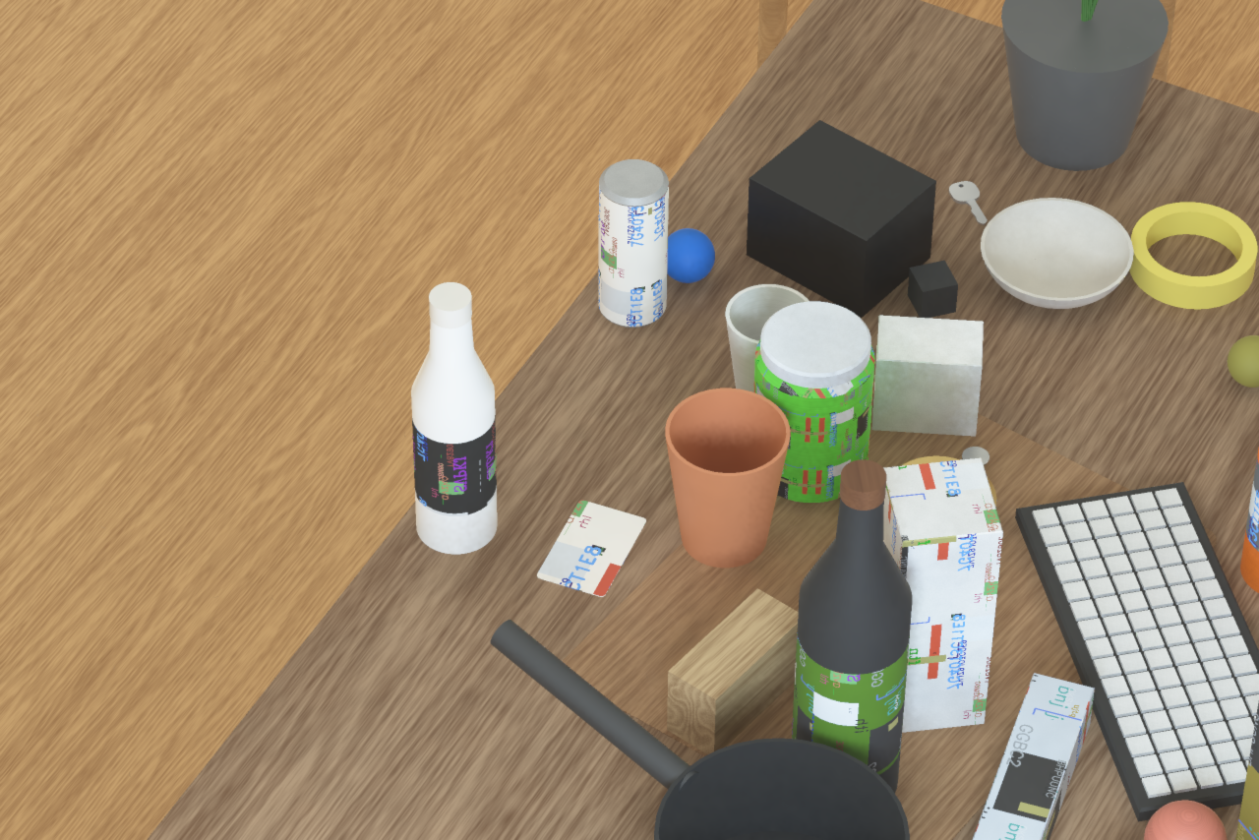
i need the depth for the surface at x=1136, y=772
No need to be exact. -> It's 3.0 meters away.
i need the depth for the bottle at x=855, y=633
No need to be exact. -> It's 2.9 meters away.
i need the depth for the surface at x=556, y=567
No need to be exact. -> It's 3.2 meters away.
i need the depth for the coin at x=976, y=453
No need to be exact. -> It's 3.3 meters away.
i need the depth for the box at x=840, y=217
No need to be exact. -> It's 3.3 meters away.
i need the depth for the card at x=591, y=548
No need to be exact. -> It's 3.2 meters away.
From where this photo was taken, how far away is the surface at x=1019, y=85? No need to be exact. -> 3.5 meters from the camera.
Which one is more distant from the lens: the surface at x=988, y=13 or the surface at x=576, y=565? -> The surface at x=988, y=13 is deeper.
